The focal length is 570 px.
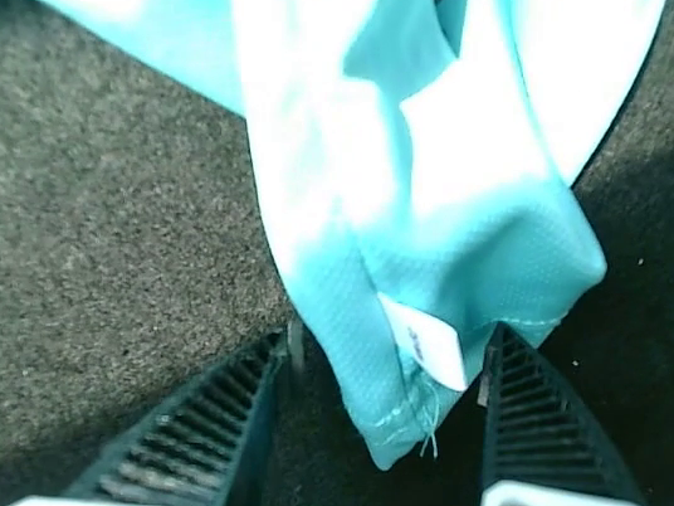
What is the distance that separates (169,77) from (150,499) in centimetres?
9.1

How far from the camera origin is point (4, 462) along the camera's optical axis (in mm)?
151

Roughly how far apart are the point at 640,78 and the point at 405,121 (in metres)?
0.060

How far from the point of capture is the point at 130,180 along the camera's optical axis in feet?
0.448

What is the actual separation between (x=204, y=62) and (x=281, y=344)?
0.207ft

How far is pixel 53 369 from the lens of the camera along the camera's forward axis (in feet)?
0.479

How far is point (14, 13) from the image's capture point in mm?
128

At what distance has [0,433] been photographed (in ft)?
0.490

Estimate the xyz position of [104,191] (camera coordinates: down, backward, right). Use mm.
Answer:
(-14, -137, -55)

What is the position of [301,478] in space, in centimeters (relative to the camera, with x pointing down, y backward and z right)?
(6.1, -15.6, -1.0)

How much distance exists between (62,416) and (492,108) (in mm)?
130

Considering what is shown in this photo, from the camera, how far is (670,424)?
0.154 m

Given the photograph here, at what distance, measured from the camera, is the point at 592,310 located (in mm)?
147

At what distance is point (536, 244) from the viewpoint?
12.7 cm

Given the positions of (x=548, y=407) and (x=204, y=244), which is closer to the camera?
(x=548, y=407)

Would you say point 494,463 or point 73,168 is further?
point 73,168
